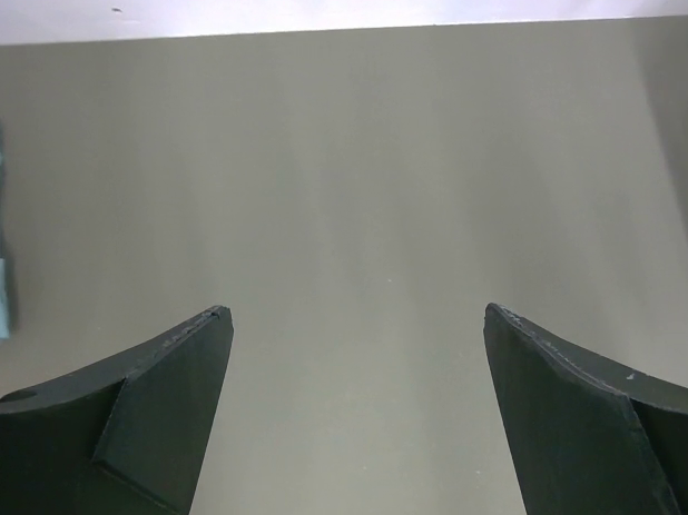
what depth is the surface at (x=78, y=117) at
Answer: 15.8 in from the camera.
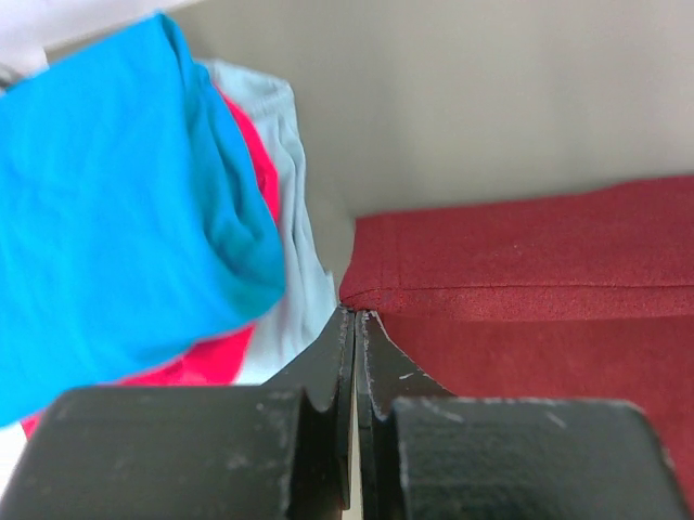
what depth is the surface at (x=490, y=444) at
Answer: 1.2 in from the camera.
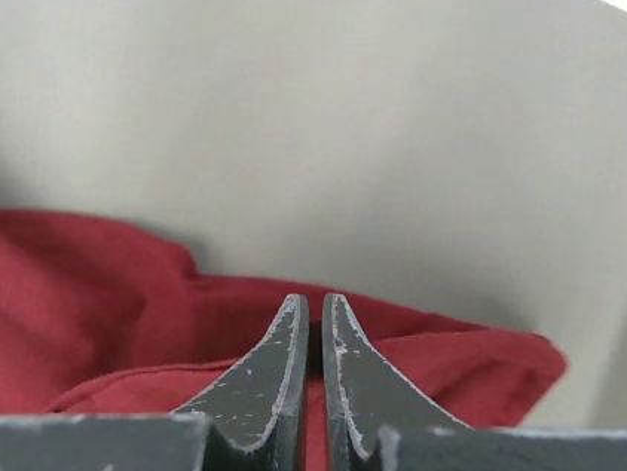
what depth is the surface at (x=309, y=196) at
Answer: 12.0 in from the camera.
